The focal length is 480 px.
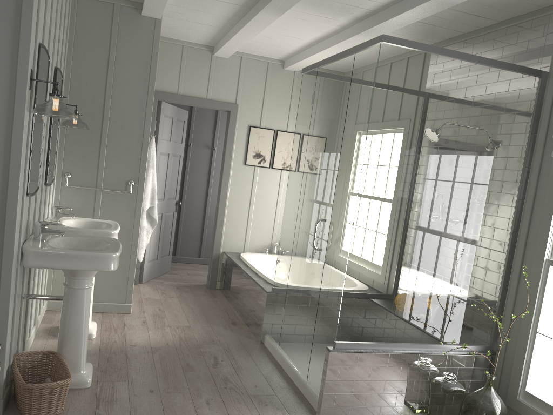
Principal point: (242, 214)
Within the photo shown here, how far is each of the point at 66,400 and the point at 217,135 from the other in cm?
463

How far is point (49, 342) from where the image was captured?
3598 millimetres

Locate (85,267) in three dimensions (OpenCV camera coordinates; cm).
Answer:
(-91, 30, 276)

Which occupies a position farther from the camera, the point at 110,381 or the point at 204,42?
the point at 204,42

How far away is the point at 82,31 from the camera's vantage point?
406cm

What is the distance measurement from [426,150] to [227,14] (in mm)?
2190

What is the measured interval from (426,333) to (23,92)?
2.80 meters

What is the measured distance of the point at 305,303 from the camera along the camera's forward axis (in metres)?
3.46

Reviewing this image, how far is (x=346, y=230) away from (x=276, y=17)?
186 centimetres

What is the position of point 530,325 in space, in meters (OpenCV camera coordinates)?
(1.81, 0.69, 3.01)

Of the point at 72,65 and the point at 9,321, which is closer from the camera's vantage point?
the point at 9,321

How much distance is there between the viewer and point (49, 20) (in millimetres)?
2952

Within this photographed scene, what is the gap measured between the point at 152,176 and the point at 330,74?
1.93m

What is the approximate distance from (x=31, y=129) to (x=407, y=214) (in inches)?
89.4

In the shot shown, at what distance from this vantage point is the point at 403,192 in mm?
2957

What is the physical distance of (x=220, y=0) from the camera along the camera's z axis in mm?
3809

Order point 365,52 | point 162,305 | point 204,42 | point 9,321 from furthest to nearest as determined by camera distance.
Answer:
point 204,42, point 162,305, point 365,52, point 9,321

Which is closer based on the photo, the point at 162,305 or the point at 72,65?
the point at 72,65

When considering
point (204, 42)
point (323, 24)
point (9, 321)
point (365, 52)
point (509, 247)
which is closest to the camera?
point (9, 321)

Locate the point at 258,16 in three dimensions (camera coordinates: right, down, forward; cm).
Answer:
(12, -157, 378)

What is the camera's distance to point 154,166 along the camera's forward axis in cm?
448

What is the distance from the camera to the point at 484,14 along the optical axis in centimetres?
340

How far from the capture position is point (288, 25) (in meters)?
4.24
